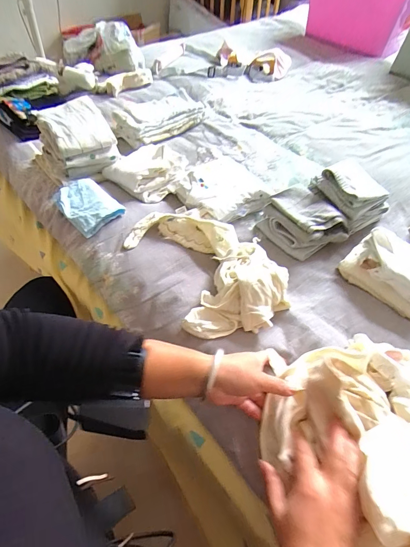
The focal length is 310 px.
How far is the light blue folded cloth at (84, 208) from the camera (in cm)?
60.3
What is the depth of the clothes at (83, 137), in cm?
64.3
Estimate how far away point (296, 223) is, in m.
0.577
